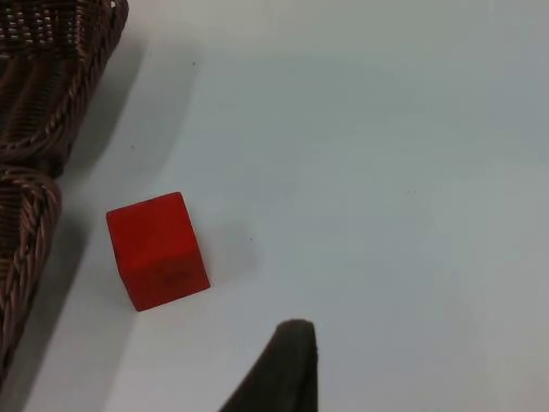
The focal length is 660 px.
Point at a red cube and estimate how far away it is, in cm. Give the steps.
Location: (157, 248)
Edge pixels: (141, 201), (171, 301)
Size in the image = sqrt((171 - 141)^2 + (301 - 201)^2) = 104 px
Physical size: about 6.7 cm
Depth = focal length * physical size / size in the image = 660 * 6.7 / 104 = 42.5 cm
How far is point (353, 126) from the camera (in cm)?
53.4
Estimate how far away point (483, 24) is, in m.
0.62
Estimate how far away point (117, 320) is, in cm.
42.2
